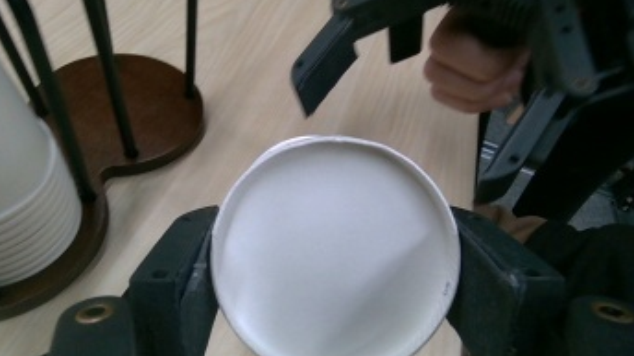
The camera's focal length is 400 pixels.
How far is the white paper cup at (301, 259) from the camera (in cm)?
8.3
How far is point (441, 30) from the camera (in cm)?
19.8
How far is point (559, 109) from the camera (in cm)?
13.1
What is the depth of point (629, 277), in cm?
27.3
